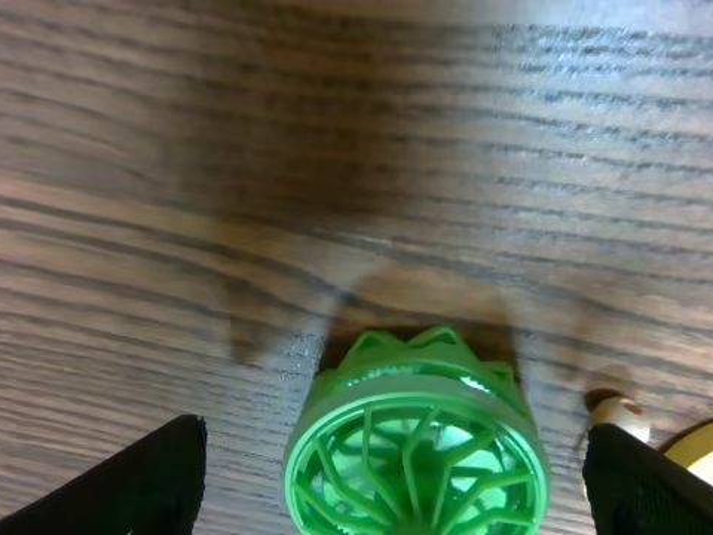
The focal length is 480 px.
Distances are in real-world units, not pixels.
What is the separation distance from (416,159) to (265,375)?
0.197 feet

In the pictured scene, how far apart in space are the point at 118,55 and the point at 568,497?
0.14 m

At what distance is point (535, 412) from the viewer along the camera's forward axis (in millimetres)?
108

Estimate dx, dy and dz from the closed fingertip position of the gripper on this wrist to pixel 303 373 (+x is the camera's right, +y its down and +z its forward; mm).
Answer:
(-19, -10, 17)

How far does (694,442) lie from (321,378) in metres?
0.09

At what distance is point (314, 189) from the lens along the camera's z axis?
0.10 m

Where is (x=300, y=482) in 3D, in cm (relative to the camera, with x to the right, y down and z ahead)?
(-1.0, 4.0, 9.1)

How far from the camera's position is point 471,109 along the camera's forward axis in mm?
86

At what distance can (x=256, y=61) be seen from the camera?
0.09 meters

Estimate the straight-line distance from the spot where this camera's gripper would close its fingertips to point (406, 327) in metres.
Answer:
0.02

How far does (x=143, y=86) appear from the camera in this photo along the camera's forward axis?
0.09m

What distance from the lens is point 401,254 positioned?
98 millimetres

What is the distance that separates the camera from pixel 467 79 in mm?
85

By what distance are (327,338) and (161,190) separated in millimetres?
46

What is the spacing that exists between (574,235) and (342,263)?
1.85 inches

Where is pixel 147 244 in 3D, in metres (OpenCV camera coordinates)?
(-0.043, -0.005, 0.105)

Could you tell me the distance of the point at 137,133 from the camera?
0.317 feet

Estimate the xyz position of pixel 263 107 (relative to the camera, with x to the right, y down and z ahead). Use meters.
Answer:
(-0.017, -0.030, 0.091)

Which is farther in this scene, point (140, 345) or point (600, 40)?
point (140, 345)

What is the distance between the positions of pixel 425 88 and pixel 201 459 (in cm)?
8.3

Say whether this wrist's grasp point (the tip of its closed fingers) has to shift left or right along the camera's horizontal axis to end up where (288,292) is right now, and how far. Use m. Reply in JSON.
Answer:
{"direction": "left", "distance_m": 0.022}

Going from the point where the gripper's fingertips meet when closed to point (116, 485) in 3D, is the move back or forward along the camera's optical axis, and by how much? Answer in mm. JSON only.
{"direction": "back", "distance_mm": 25}

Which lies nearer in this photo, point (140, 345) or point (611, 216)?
point (611, 216)

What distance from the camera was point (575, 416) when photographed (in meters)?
0.11
